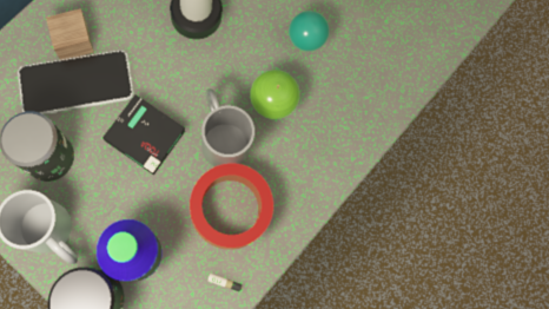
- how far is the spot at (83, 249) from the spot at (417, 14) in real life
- ~0.576 m.
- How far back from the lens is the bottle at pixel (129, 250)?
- ~0.722 m.
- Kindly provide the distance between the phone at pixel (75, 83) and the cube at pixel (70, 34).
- ~0.068 m.
